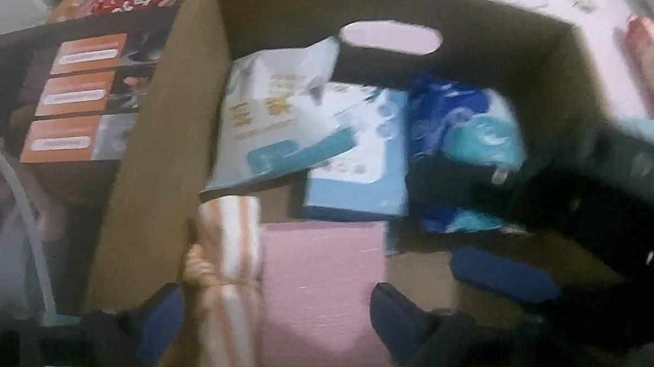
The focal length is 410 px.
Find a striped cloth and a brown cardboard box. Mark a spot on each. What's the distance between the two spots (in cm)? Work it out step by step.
Striped cloth: pixel (225, 260), depth ≈ 24.4 cm
Brown cardboard box: pixel (523, 53), depth ≈ 26.8 cm
Gap across the image ≈ 26.9 cm
Depth gap = 26.8 - 24.4 = 2.4 cm
Straight-line distance = √(gap across the image² + depth gap²) = √(26.9² + 2.4²) = 27.0 cm
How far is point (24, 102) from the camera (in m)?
0.436
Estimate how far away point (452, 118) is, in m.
0.277
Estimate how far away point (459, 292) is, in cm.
26.7
